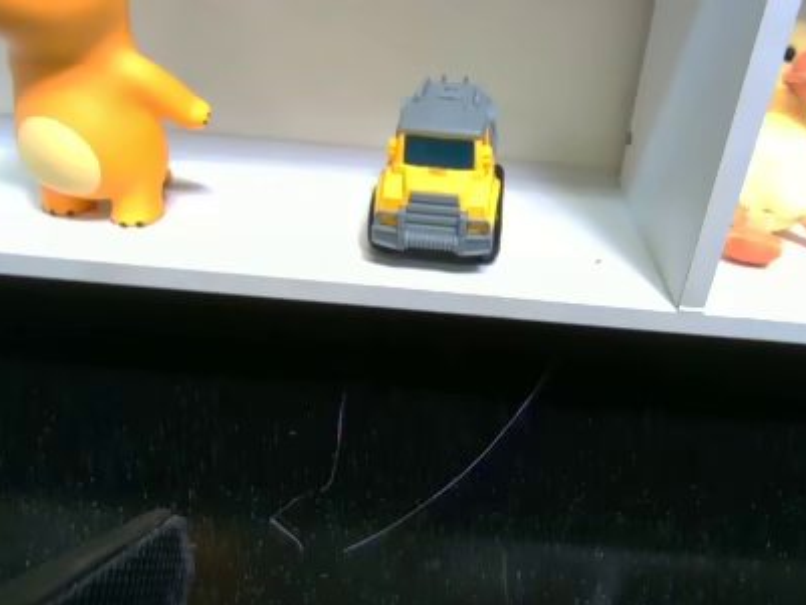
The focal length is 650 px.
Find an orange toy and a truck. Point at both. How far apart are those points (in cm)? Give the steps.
Orange toy: pixel (99, 97), depth ≈ 28.8 cm
Truck: pixel (439, 191), depth ≈ 29.3 cm
Offset in the image plane ≈ 15.7 cm
Depth offset = 29.3 − 28.8 = 0.5 cm
Total distance = √(offset in the image plane² + depth offset²) = √(15.7² + 0.5²) = 15.7 cm
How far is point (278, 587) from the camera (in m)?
0.269
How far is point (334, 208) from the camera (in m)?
0.361
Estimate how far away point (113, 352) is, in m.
0.397
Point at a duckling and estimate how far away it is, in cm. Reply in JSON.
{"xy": [786, 189], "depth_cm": 33.9}
